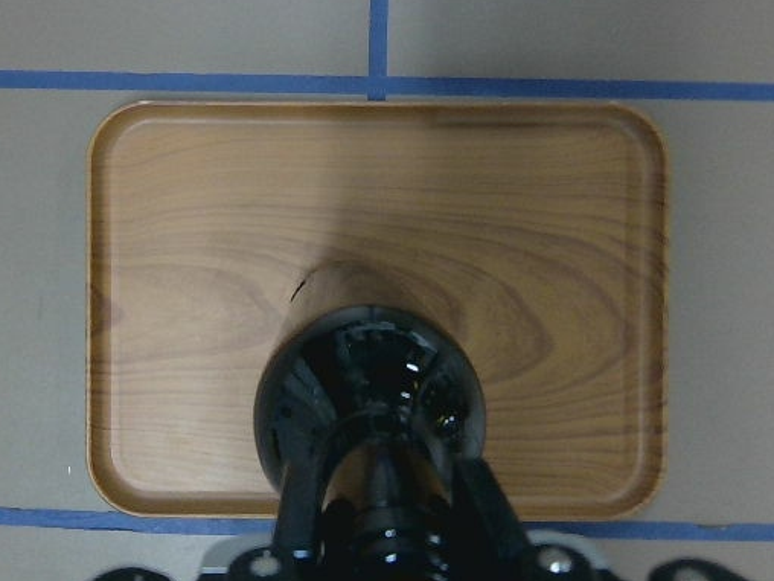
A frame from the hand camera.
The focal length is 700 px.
Would the tool's pointing direction hit within 4 cm of the wooden tray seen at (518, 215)?
No.
How far forward of the tool tip is the wooden tray, along the tool axis? Use a full sentence.
Along the gripper's pointing direction, the wooden tray lies ahead of the fingertips by 22.9 cm.
